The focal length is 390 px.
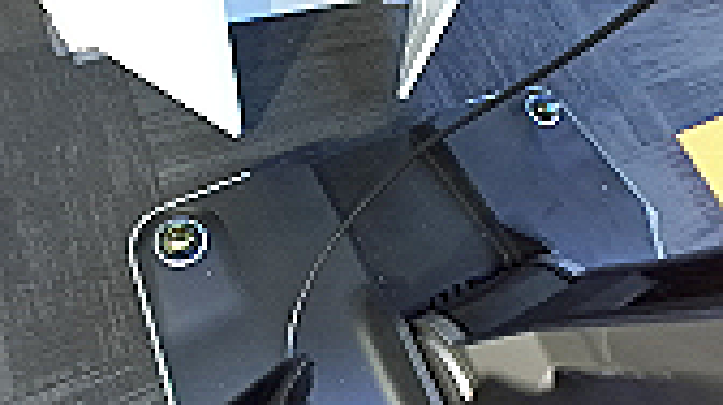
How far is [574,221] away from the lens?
1.722ft

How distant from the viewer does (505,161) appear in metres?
0.55

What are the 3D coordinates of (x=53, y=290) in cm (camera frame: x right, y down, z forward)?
(-47.8, 12.3, 60.9)

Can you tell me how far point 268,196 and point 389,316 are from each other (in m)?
0.20

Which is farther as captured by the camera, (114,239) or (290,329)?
(114,239)

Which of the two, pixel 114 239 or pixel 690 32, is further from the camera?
pixel 690 32

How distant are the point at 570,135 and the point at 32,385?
2.917 ft

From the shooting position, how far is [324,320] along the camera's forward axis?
1.360 ft

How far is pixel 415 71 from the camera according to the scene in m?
0.73

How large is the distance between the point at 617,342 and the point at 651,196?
3.103ft

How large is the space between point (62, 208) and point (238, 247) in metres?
0.43

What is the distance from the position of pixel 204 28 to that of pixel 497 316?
0.47 metres

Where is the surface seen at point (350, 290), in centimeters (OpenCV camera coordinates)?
(-0.6, 8.7, 43.4)

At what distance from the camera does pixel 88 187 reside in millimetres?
671

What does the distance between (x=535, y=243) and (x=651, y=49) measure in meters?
1.02

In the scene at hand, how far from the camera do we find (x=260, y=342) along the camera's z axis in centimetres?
39.4

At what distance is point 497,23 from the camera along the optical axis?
103.9 cm

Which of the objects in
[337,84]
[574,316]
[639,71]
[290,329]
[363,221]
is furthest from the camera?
[639,71]

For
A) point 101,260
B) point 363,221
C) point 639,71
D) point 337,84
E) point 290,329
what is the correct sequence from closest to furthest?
point 290,329 < point 363,221 < point 101,260 < point 337,84 < point 639,71

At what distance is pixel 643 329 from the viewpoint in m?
0.19

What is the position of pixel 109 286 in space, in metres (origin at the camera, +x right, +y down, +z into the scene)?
(-0.403, 0.120, 0.630)

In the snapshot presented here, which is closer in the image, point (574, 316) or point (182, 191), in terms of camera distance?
point (574, 316)

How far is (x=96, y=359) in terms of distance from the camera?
0.59 m
